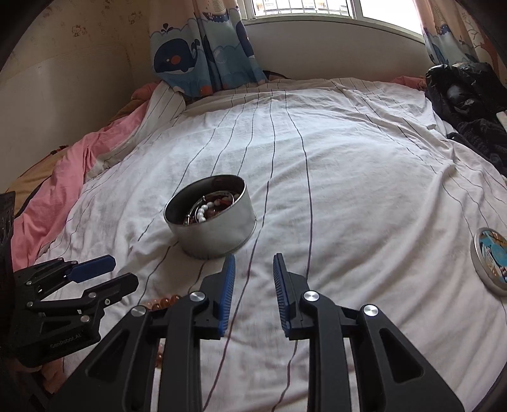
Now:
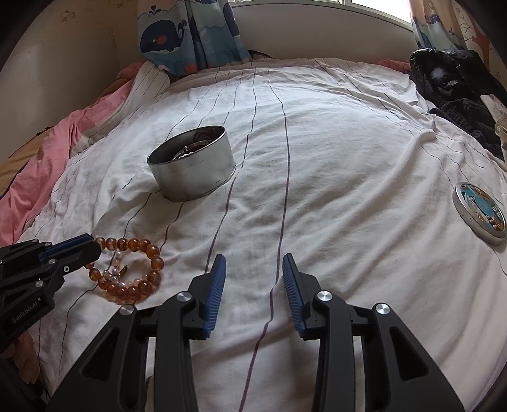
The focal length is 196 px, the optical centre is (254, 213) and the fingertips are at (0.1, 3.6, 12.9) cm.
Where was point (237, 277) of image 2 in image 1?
[258, 346]
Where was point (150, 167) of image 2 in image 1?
[168, 224]
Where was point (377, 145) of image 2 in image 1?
[401, 194]
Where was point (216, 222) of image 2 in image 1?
[238, 289]
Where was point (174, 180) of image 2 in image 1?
[194, 241]
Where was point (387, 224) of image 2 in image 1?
[403, 296]
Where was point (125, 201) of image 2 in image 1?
[144, 254]
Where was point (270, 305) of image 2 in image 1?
[287, 374]
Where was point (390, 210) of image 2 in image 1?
[408, 277]
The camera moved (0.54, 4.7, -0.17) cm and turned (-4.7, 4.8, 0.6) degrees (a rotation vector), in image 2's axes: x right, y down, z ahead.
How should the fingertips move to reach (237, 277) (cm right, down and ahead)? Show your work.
Same point in image 1: (258, 346)
Lens distortion: too large to triangulate
Depth by eye ≈ 13.4 cm
Right of the camera ≈ -1.2 cm
Down from the camera ≈ 4.6 cm
Offset = (right, down, depth) - fingertips = (-1.2, 4.6, 13.4) - (0.1, 3.6, 12.9) = (-1.3, 1.0, 0.5) cm
Between the fingers? maybe
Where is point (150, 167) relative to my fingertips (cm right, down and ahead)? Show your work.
Same point in image 1: (168, 224)
Lens distortion: too large to triangulate
Depth by eye ≈ 18.6 cm
Right of the camera ≈ -11.2 cm
Down from the camera ≈ -5.0 cm
Offset = (right, down, depth) - fingertips = (-11.2, -5.0, 18.6) - (0.1, 3.6, 12.9) = (-11.3, -8.6, 5.7) cm
Between the fingers? no
